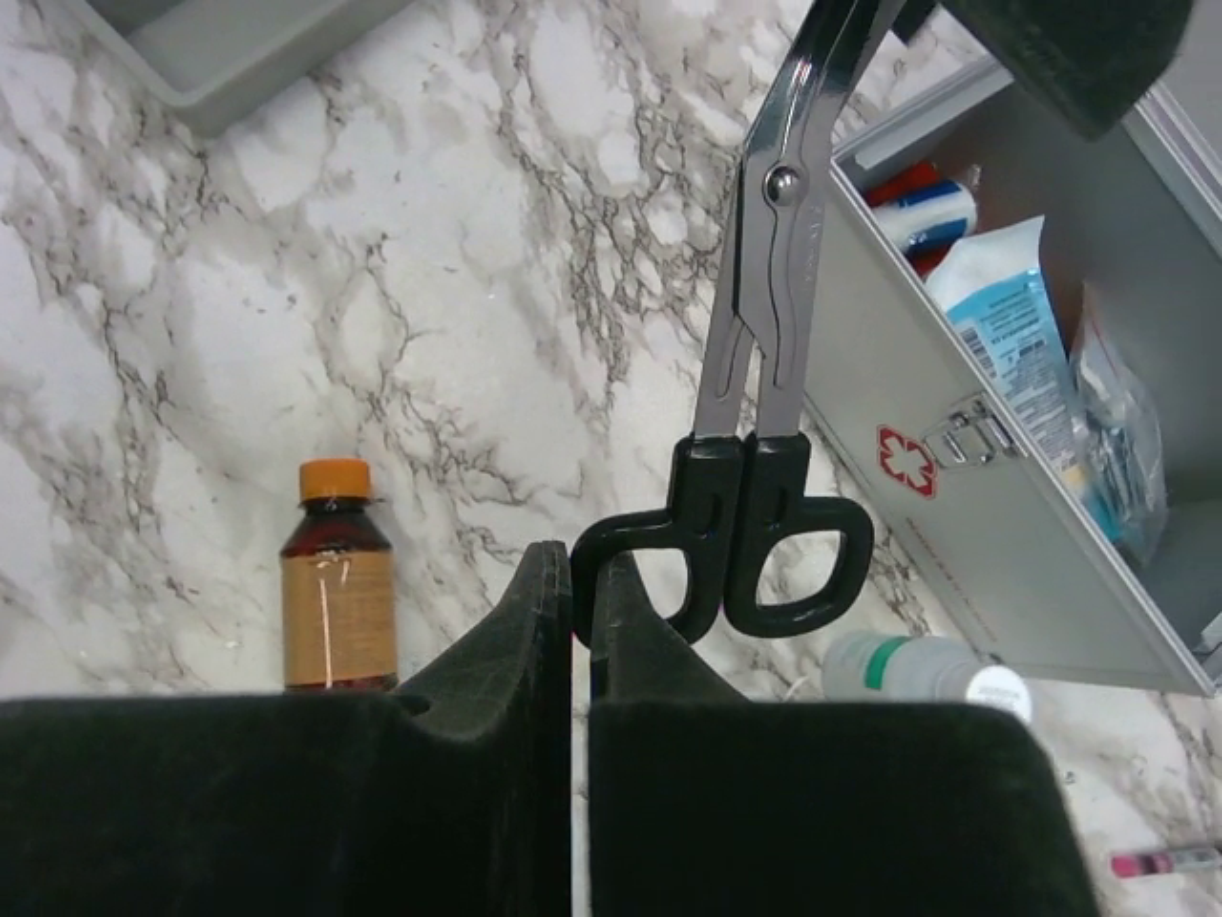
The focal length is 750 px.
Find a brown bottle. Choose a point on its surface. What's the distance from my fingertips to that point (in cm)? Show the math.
Where the fingertips would meet: pixel (587, 562), depth: about 14.9 cm
Brown bottle: pixel (337, 562), depth: about 29.1 cm
Forward = object depth - fingertip depth = 29.1 - 14.9 = 14.2 cm
Right of the fingertips: about -10.3 cm
Down from the fingertips: about 1.9 cm
Straight-line distance = sqrt(forward^2 + right^2 + down^2) = sqrt(14.2^2 + (-10.3)^2 + 1.9^2) = 17.6 cm
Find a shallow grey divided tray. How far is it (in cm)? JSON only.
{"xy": [214, 58], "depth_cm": 36.4}
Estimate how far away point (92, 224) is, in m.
0.338
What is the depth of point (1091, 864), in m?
0.379
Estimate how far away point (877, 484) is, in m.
0.378
